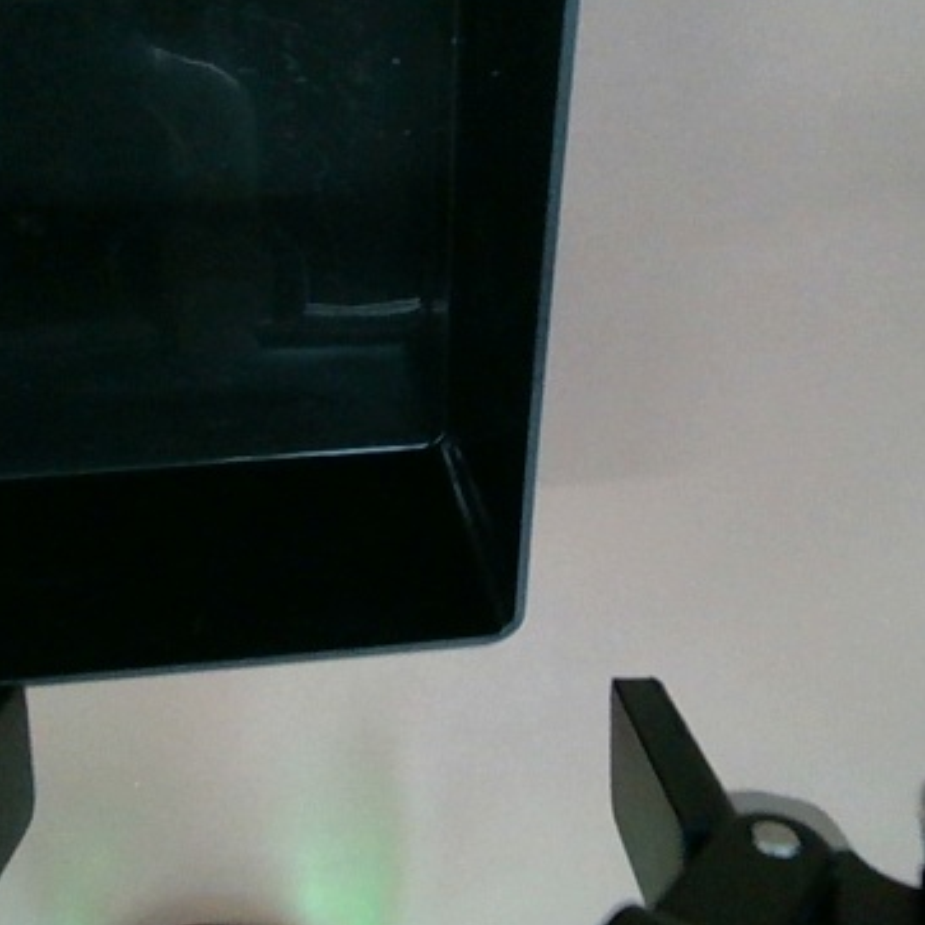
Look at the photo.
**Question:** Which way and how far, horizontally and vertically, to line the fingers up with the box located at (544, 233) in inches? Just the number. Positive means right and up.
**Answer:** (2, 3)

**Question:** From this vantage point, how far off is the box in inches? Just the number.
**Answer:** 10

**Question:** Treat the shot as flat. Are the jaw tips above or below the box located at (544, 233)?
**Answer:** below

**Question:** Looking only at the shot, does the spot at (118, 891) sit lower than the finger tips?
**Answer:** yes

